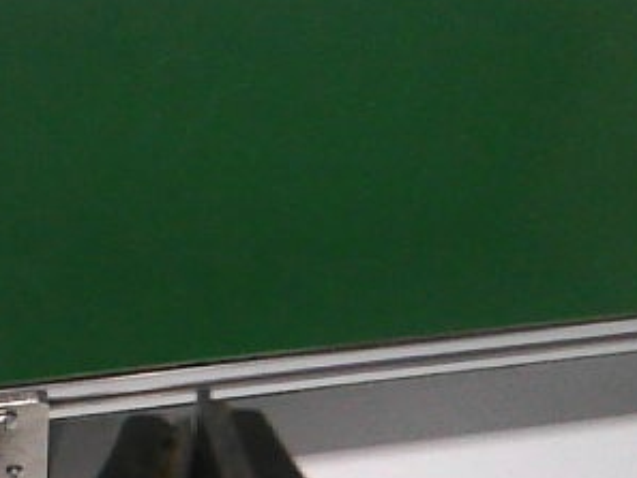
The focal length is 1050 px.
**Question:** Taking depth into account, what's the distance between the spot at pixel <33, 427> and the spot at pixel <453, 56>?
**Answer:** approximately 7.5 in

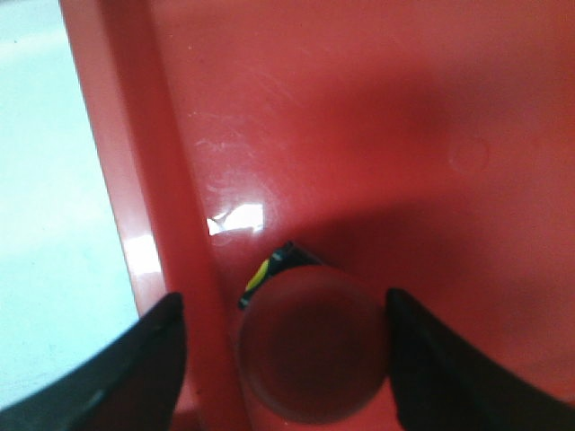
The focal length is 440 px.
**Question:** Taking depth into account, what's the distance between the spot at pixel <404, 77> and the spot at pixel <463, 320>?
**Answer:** approximately 4.1 in

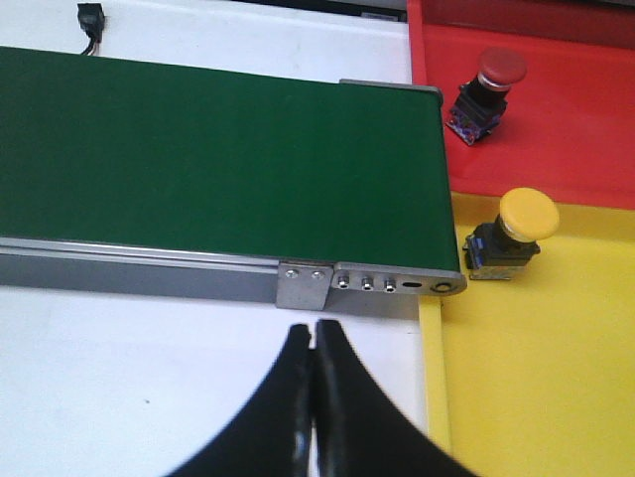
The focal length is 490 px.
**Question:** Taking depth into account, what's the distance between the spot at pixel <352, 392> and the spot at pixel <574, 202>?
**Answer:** approximately 13.9 in

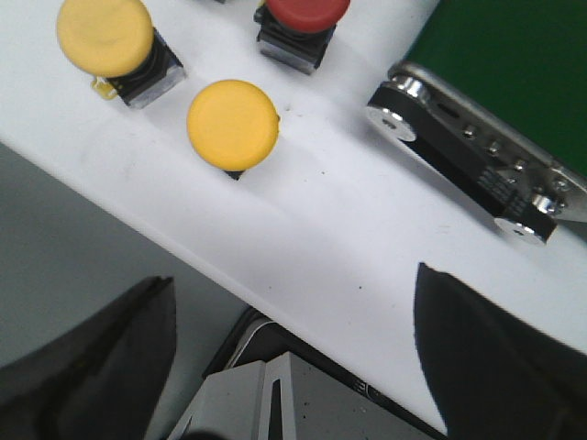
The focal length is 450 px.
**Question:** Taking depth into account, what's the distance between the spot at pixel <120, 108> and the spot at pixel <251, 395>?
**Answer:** approximately 25.5 in

